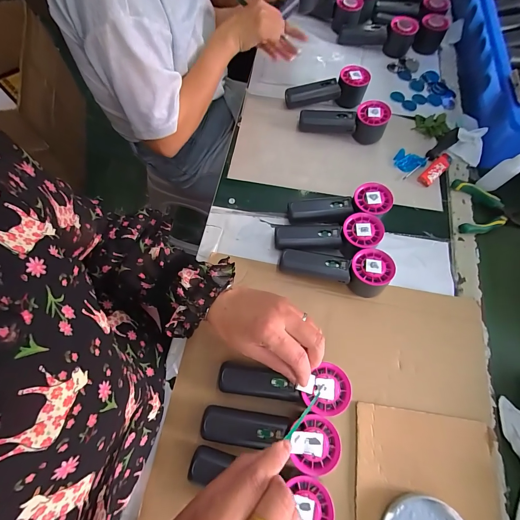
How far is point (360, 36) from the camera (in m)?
0.61
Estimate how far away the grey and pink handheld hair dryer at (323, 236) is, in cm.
44.1
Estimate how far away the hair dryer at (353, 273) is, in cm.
42.3
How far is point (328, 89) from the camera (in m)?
0.54
